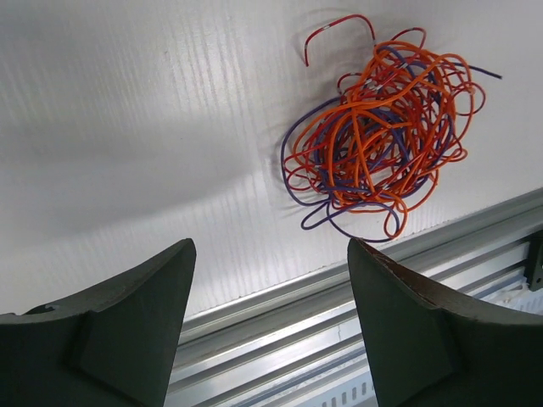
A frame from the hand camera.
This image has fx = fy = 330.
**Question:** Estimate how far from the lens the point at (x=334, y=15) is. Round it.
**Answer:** 18 centimetres.

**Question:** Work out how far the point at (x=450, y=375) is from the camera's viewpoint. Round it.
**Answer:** 6 centimetres.

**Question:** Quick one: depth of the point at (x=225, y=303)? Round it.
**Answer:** 22 centimetres.

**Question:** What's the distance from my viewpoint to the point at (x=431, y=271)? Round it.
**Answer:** 28 centimetres.

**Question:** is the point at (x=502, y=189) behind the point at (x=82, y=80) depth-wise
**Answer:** Yes.

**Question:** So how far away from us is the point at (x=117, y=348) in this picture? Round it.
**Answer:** 8 centimetres.

